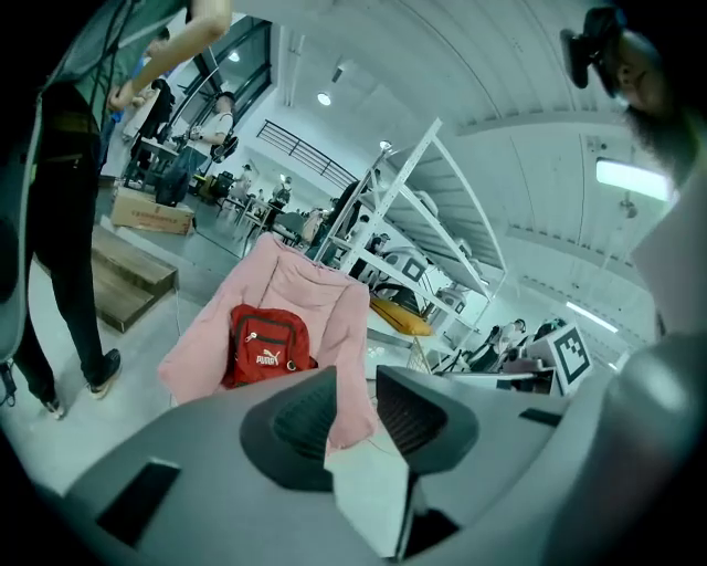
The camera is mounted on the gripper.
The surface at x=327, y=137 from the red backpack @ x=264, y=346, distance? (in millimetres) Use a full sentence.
The segment joining the surface at x=327, y=137 and the red backpack @ x=264, y=346 has a length of 7127 mm.
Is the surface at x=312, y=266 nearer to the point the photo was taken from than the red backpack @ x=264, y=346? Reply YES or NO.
NO
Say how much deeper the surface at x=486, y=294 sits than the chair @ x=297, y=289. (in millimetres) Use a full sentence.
The extra depth of the surface at x=486, y=294 over the chair @ x=297, y=289 is 866 mm.
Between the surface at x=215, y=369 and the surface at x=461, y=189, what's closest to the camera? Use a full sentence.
Of the two, the surface at x=215, y=369 and the surface at x=461, y=189, the one nearest the camera is the surface at x=215, y=369.
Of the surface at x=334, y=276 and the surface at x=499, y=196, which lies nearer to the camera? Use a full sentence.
Comparing how far the surface at x=334, y=276 and the surface at x=499, y=196 are from the camera, the nearer is the surface at x=334, y=276.
